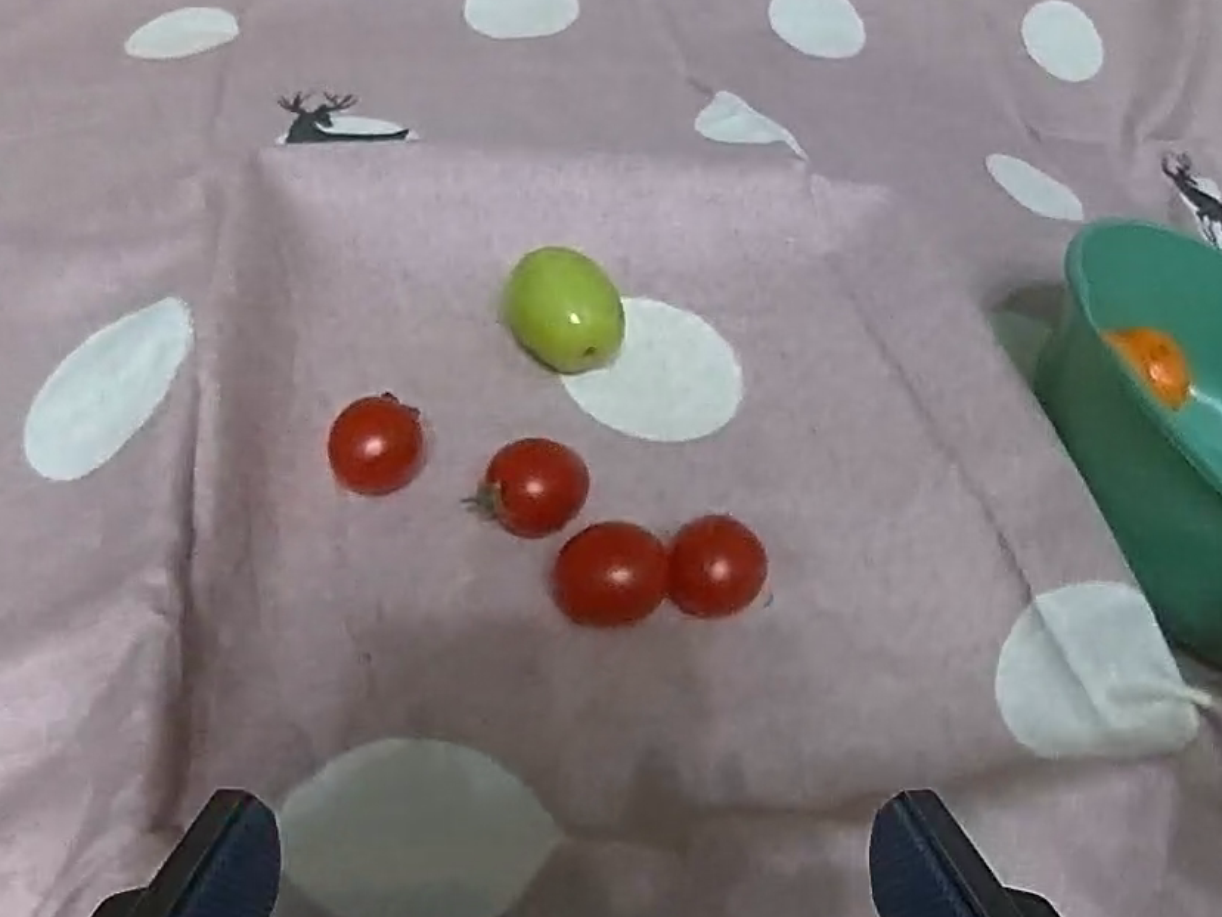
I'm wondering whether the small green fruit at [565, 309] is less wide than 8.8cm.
yes
